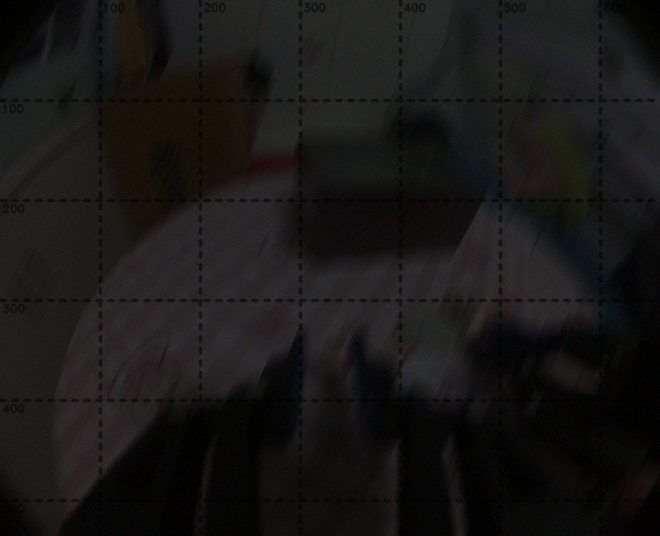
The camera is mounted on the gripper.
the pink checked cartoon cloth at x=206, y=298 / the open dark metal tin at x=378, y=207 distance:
13 centimetres
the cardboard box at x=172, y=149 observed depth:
60 centimetres
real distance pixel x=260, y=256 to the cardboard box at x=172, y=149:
69 centimetres
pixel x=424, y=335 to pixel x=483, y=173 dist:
150 centimetres
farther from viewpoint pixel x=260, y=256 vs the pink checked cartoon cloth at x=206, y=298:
Pixel x=260, y=256
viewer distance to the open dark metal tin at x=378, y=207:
16 centimetres
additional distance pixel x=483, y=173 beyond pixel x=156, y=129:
70 centimetres
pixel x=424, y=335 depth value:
16 centimetres
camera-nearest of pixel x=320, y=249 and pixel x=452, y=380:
Pixel x=452, y=380
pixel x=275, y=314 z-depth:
16 centimetres
